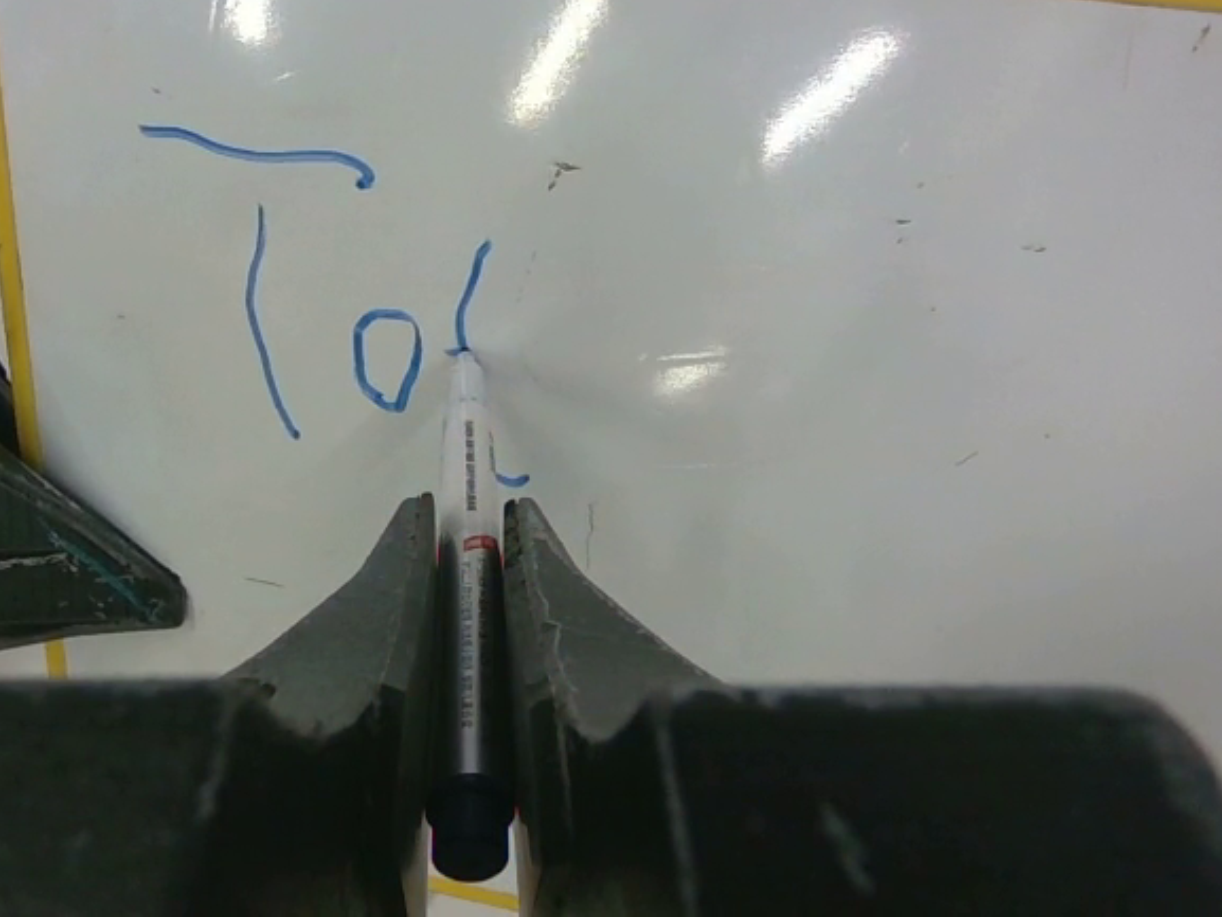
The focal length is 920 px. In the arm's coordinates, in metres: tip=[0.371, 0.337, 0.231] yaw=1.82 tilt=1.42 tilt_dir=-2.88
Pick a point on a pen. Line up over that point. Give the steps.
Pen: at (462, 602)
Going straight down, the gripper lands at: (472, 515)
Error right in the picture ≈ -0.001 m
Error up in the picture ≈ -0.023 m
Picture right, in the arm's axes = (cos(yaw), sin(yaw)) = (cos(1.82), sin(1.82)) = (-0.247, 0.969)
Picture up, in the arm's axes = (-sin(yaw), cos(yaw)) = (-0.969, -0.247)
Move = error right · picture right + error up · picture up = -0.001 · (-0.247, 0.969) + (-0.023) · (-0.969, -0.247) = (0.023, 0.005) m
New position = tip + move = (0.371, 0.337) + (0.023, 0.005) = (0.394, 0.342) m
Distance to move = √(0.023² + 0.005²) = 0.024 m
Already lined up (within 0.02 m)? 0.024 ≥ 0.02, so no
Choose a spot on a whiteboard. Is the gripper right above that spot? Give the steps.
Whiteboard: at (968, 325)
Going straight down, the gripper lands at: (472, 515)
Error right in the picture ≈ 0.112 m
Error up in the picture ≈ 0.063 m
Picture right, in the arm's axes = (cos(yaw), sin(yaw)) = (cos(1.82), sin(1.82)) = (-0.247, 0.969)
Picture up, in the arm's axes = (-sin(yaw), cos(yaw)) = (-0.969, -0.247)
Move = error right · picture right + error up · picture up = 0.112 · (-0.247, 0.969) + 0.063 · (-0.969, -0.247) = (-0.089, 0.093) m
New position = tip + move = (0.371, 0.337) + (-0.089, 0.093) = (0.282, 0.430) m
Distance to move = √((-0.089)² + 0.093²) = 0.129 m
Lined up (within 0.02 m)? 0.129 ≥ 0.02, so no
